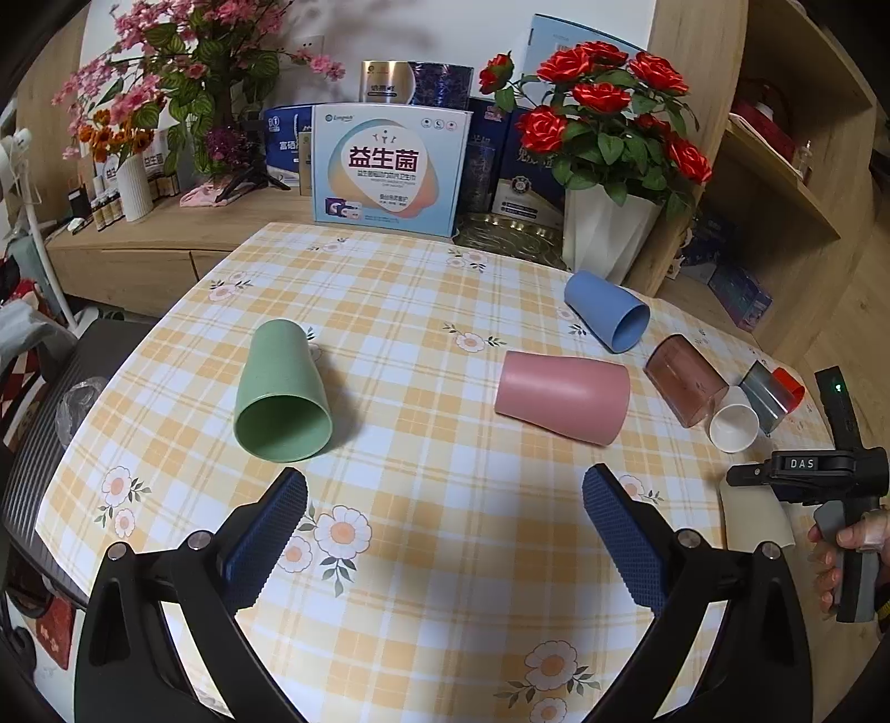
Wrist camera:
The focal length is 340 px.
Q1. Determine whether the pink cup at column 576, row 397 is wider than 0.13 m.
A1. No.

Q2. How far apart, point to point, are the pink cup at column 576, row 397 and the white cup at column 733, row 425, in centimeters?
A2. 24.8

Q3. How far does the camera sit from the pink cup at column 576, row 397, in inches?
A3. 9.7

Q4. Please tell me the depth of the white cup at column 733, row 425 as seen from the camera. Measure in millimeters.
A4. 290

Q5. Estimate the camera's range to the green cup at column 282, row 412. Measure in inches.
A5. 9.8

